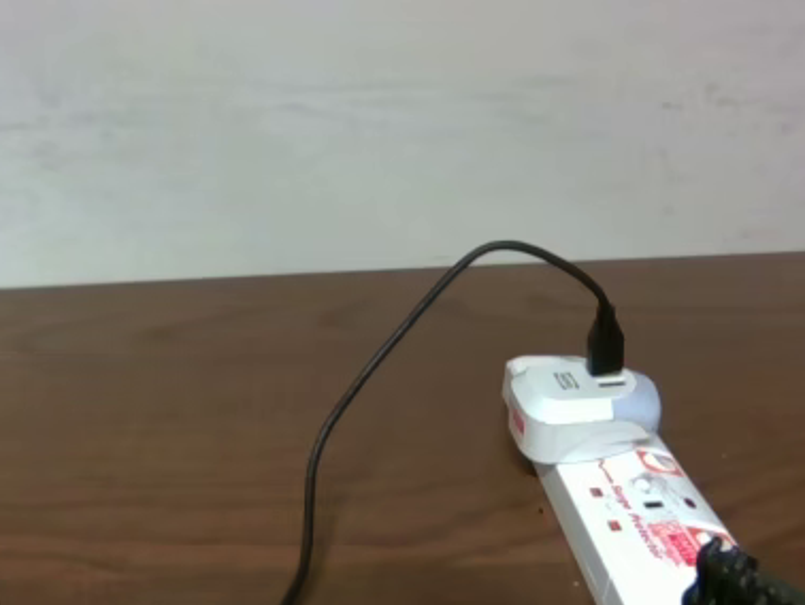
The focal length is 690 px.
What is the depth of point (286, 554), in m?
0.326
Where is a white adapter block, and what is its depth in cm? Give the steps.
Position in the image: (639, 520)
Edges: (586, 582), (720, 522)
Span in pixels = √((720 - 586)² + (582 - 522)²) = 147 px
Physical span ≈ 6.4 cm
Distance = focal length × physical span / span in pixels = 690 × 6.4 / 147 = 30.0 cm
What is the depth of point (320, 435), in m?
0.385
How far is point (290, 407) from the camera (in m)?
0.433
